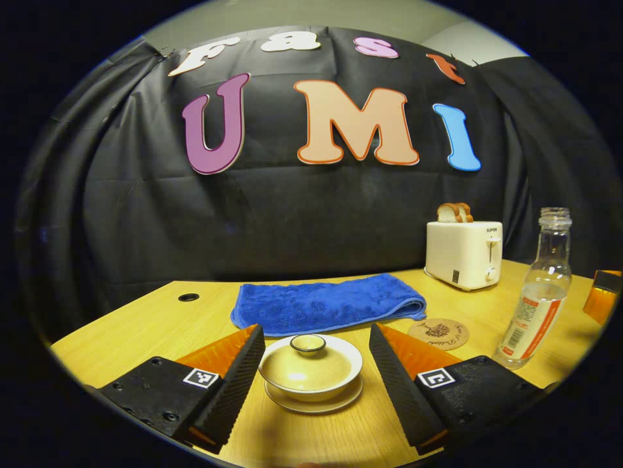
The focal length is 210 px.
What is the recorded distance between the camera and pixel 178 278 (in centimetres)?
54.6

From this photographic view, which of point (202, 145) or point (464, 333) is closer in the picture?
point (464, 333)

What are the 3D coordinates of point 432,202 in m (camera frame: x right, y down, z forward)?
(0.351, -0.107, 0.534)

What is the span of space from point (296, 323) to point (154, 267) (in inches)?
20.53

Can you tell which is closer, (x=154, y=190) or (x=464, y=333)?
(x=464, y=333)

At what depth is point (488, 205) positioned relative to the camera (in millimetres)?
533

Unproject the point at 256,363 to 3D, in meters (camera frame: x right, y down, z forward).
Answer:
(-0.038, 0.097, 0.111)

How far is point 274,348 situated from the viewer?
15.5 cm

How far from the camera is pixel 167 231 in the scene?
1.696 feet

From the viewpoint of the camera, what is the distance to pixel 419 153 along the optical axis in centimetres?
51.1

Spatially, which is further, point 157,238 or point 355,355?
point 157,238

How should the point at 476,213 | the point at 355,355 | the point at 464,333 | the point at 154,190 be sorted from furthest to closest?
the point at 476,213, the point at 154,190, the point at 464,333, the point at 355,355

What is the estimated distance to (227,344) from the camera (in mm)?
106

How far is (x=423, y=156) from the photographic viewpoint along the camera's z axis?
513 mm

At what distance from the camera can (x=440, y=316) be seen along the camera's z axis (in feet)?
0.89

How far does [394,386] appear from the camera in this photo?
7.1 centimetres

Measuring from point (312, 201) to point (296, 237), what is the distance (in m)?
0.11

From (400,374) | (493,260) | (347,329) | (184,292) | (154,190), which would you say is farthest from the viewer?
(154,190)

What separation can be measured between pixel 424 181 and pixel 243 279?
2.011ft

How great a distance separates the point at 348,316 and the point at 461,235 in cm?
29.9

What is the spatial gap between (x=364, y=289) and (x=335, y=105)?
0.54m

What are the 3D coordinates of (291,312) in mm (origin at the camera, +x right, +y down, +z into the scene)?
(-32, 138, 303)

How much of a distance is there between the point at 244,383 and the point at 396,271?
580 mm
